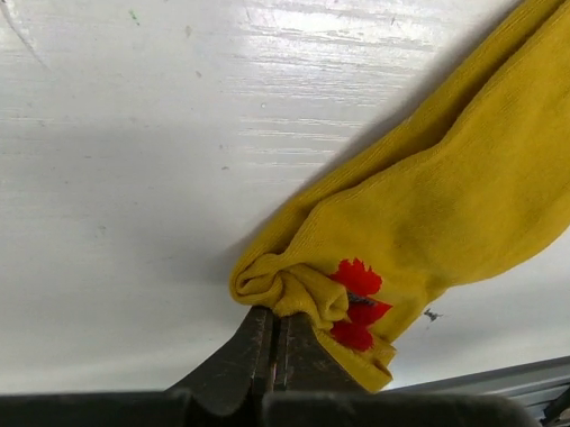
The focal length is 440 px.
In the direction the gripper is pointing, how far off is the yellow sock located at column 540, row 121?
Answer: 2.9 centimeters
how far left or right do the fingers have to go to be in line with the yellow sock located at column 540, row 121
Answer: right 7.6 centimeters
